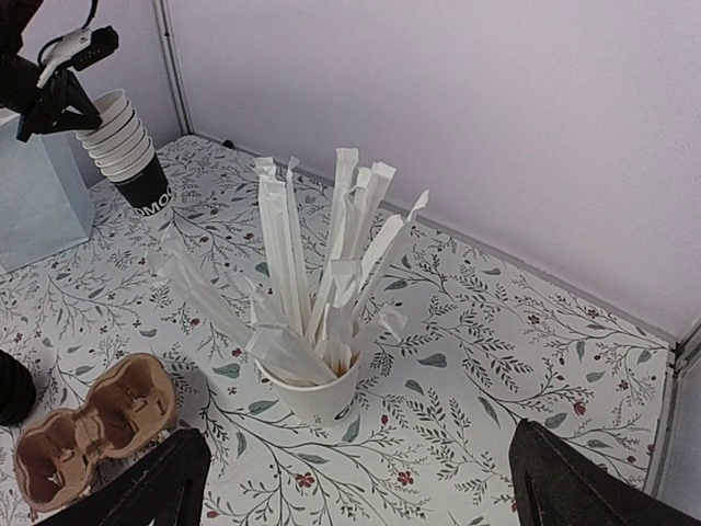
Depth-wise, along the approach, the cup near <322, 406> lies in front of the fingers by 14.6 cm.
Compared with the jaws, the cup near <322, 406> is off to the left.
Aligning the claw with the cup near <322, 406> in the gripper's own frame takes 2.5 cm left and 14.0 cm down.
